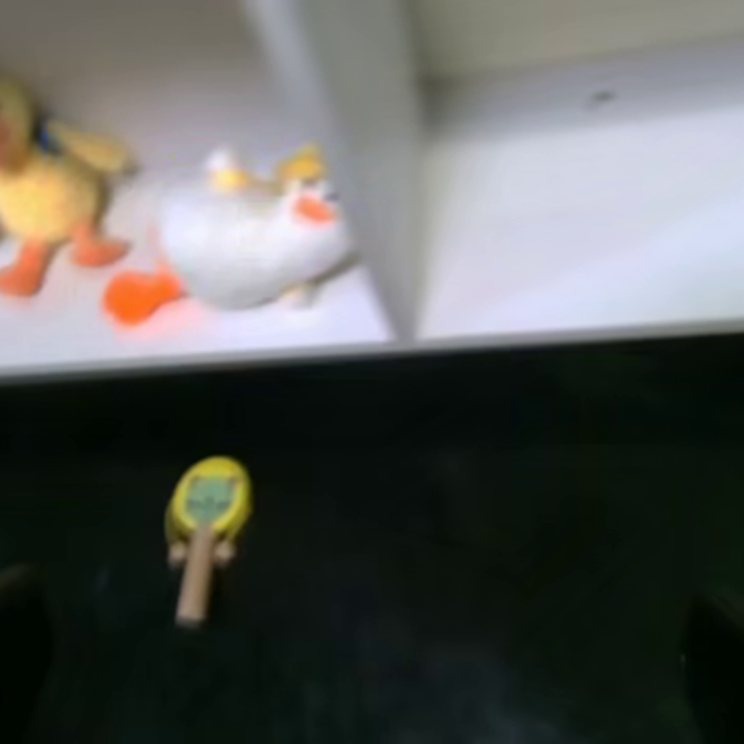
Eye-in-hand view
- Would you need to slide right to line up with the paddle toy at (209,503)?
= no
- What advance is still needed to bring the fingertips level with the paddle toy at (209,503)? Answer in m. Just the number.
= 0.276
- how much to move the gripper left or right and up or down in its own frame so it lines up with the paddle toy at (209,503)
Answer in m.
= left by 0.114, down by 0.209
